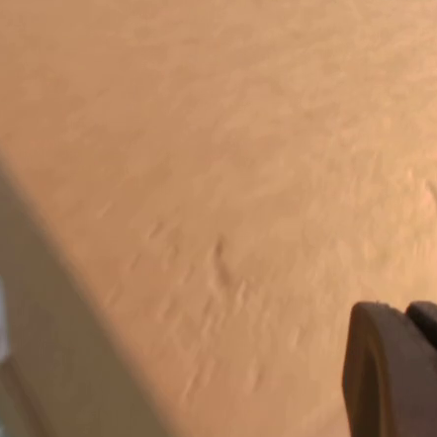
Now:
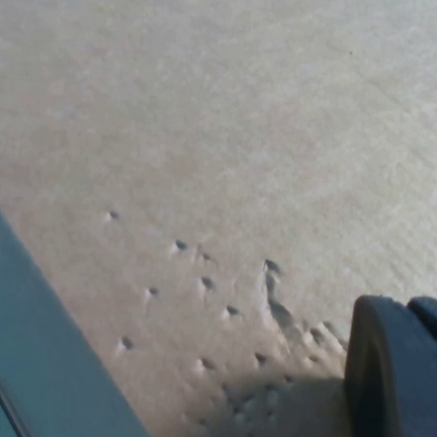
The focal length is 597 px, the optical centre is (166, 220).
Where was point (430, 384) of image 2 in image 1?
on the gripper
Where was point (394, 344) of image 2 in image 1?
on the gripper
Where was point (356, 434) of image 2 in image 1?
on the gripper
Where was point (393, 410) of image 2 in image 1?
on the gripper
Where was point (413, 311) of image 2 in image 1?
on the gripper
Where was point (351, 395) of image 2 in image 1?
on the gripper
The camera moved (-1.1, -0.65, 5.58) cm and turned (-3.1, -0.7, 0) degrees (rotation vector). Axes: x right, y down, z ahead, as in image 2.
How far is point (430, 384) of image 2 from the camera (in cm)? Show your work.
Match in image 1: it moves with the camera, so can't triangulate
Estimated depth: about 8.5 cm
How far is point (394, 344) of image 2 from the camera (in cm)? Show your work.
Match in image 1: it moves with the camera, so can't triangulate
Estimated depth: about 9.6 cm
